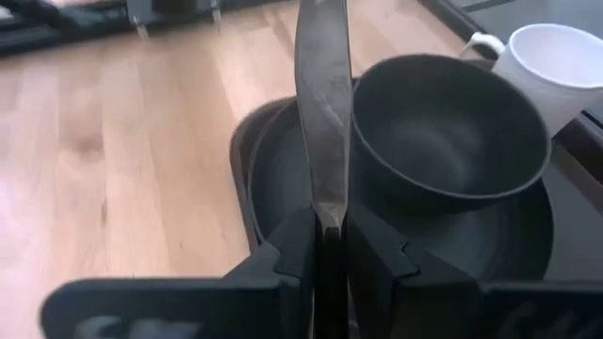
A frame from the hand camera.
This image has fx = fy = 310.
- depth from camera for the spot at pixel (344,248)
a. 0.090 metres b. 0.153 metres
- a. 0.090 metres
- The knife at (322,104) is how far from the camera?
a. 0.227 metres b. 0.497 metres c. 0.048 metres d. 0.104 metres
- d. 0.104 metres
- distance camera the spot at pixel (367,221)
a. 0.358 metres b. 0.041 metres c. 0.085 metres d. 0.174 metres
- c. 0.085 metres
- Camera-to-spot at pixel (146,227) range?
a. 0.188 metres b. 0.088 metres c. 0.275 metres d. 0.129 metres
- c. 0.275 metres
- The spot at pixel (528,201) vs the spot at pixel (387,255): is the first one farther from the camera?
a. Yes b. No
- a. Yes
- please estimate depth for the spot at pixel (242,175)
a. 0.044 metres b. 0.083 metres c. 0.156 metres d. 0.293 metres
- d. 0.293 metres
